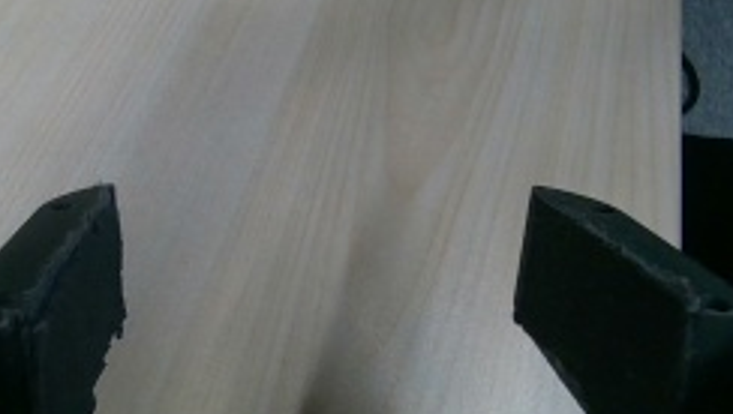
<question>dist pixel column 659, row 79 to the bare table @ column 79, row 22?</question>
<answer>6.6 inches</answer>
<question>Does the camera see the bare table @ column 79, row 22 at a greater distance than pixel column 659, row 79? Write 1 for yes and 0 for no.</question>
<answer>0</answer>
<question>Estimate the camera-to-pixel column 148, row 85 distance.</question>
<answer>6.6 inches</answer>
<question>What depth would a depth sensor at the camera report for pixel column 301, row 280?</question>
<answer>6.0 inches</answer>
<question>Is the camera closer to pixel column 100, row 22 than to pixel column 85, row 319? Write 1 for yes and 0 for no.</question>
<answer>0</answer>
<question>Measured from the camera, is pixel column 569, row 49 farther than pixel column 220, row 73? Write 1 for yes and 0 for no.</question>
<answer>1</answer>
